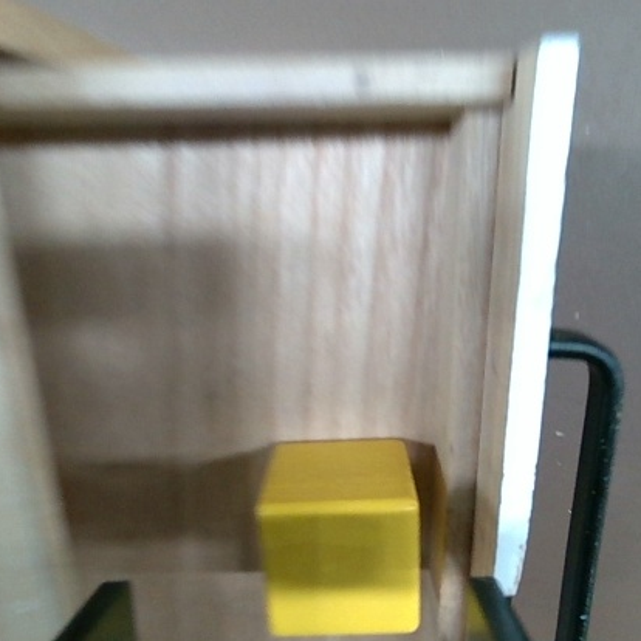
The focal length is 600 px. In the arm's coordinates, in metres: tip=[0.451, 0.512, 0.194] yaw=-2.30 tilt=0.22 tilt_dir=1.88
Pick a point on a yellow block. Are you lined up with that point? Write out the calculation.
Yellow block: at (338, 536)
Going straight down, the gripper lands at: (302, 582)
Offset right in the picture: about 0.011 m
Offset up in the picture: about 0.015 m
Picture right, in the arm's axes = (cos(yaw), sin(yaw)) = (cos(-2.30), sin(-2.30)) = (-0.666, -0.746)
Picture up, in the arm's axes = (-sin(yaw), cos(yaw)) = (0.746, -0.666)
Move = offset right * picture right + offset up * picture up = 0.011 * (-0.666, -0.746) + 0.015 * (0.746, -0.666) = (0.004, -0.018) m
Goal = tip + move = (0.451, 0.512) + (0.004, -0.018) = (0.455, 0.494) m
Distance to move = sqrt(0.004^2 + (-0.018)^2) = 0.018 m
Lined up (within 0.02 m)? 0.018 < 0.02, so yes
